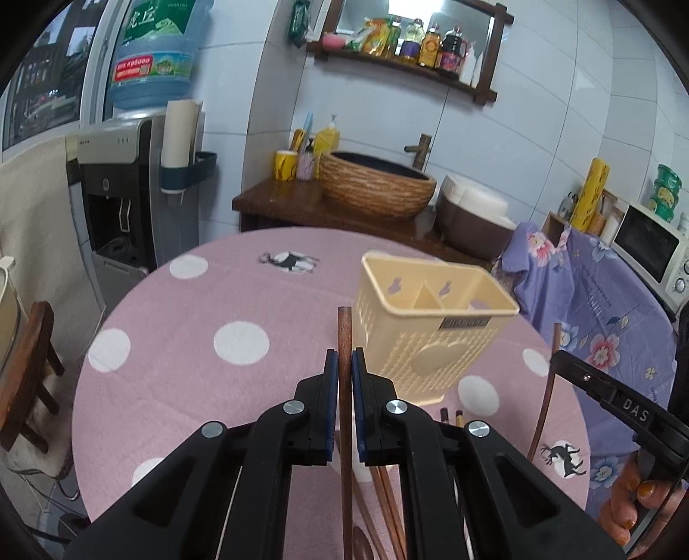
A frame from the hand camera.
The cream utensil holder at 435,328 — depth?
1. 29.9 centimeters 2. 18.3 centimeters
2

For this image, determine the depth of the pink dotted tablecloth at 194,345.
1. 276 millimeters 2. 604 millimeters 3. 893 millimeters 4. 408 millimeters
1

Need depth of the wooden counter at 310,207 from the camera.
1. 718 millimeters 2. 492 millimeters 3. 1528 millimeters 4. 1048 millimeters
1

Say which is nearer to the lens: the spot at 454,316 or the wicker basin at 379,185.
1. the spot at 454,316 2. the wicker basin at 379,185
1

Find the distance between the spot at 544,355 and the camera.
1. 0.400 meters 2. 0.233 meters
1

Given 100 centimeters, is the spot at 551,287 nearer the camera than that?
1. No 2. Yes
2

